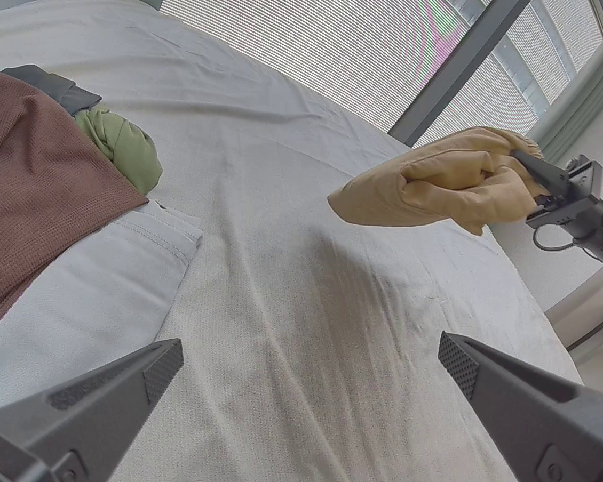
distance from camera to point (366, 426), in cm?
25.8 centimeters from the camera.
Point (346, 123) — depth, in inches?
Maybe 37.6 inches.
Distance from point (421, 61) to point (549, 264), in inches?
About 60.1 inches apart.
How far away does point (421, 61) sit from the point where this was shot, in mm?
1150 millimeters from the camera.
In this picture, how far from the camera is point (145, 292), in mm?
I'd estimate 209 millimeters.
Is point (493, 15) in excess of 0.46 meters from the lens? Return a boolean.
true
